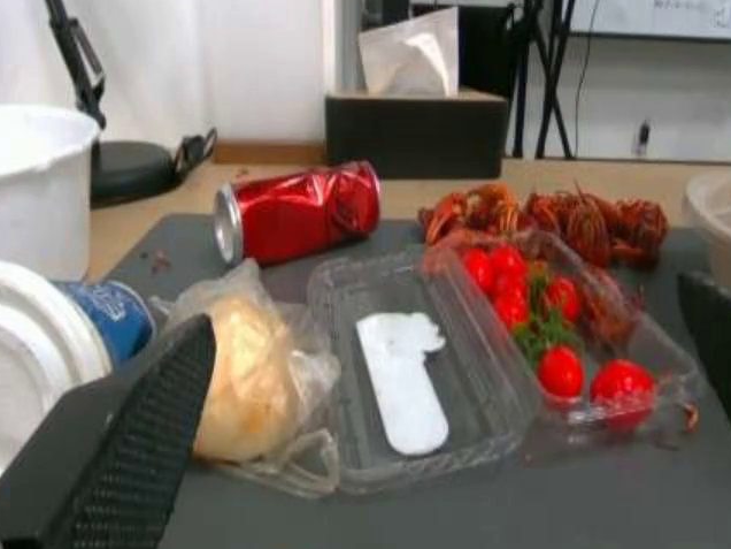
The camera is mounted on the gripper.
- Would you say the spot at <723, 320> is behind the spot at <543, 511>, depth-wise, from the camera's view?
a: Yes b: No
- b
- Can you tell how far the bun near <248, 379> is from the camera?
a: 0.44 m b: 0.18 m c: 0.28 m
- c
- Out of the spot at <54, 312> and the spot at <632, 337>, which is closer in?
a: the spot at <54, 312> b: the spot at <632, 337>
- a
